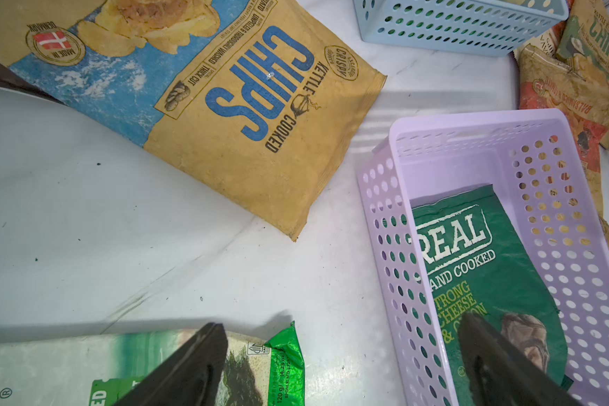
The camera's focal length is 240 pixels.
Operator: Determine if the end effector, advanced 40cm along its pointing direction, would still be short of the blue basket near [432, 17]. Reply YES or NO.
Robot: NO
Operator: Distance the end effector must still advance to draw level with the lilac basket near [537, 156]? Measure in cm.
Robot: 22.1cm
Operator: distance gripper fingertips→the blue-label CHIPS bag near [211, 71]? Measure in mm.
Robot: 207mm
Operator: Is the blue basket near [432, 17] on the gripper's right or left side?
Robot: Right
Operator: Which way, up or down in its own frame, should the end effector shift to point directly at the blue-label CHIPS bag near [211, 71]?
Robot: Up
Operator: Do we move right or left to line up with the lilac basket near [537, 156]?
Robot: Right
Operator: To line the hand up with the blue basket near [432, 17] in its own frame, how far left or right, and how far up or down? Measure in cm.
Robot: Right 11.7cm, up 13.7cm
